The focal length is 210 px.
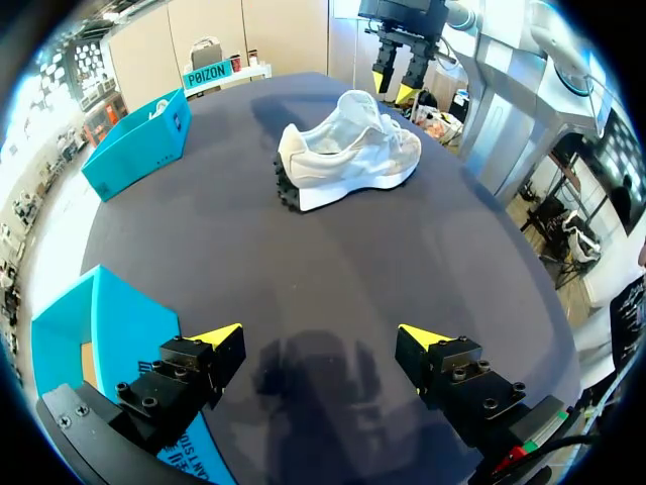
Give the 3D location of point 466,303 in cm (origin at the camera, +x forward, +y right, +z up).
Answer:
(24.2, 20.4, -7.9)

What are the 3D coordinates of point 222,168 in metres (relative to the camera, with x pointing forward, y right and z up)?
(0.390, -0.205, 0.165)

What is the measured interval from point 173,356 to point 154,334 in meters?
0.171

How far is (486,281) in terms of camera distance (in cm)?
25.8

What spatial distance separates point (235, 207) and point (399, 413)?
0.374 metres

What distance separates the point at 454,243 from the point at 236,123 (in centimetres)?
61.4

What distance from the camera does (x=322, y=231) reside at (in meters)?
0.303

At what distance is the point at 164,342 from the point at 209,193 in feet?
0.893

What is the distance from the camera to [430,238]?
29.8cm

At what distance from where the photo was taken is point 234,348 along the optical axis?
93mm

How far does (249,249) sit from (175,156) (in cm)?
38.3

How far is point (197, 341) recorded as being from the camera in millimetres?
76

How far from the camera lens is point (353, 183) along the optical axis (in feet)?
1.037

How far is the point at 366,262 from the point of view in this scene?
277 millimetres

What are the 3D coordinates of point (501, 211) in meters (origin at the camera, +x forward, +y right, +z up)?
(0.339, 0.393, 0.078)

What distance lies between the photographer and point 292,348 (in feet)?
0.720

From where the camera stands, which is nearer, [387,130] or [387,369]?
[387,369]

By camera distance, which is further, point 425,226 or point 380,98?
point 380,98

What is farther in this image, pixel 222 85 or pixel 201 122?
pixel 222 85

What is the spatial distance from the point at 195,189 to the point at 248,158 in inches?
5.10

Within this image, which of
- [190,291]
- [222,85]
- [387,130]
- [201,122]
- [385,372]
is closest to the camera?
[385,372]

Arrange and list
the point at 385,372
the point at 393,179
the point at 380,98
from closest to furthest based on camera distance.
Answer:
the point at 385,372
the point at 393,179
the point at 380,98

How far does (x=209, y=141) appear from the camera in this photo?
45.9 cm
